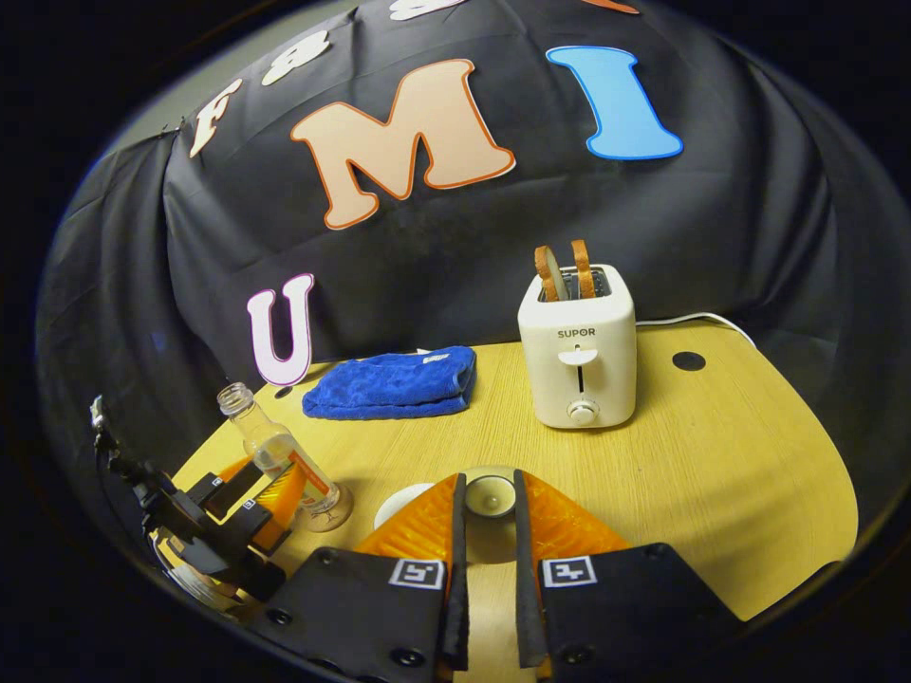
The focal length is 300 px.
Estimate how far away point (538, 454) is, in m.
0.328
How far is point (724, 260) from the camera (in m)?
0.392
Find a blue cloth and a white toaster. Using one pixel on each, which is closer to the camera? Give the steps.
Blue cloth: at (395, 385), depth ≈ 51.7 cm
White toaster: at (576, 330), depth ≈ 27.8 cm
Depths: 27.8 < 51.7
Answer: white toaster
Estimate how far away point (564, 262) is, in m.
0.513
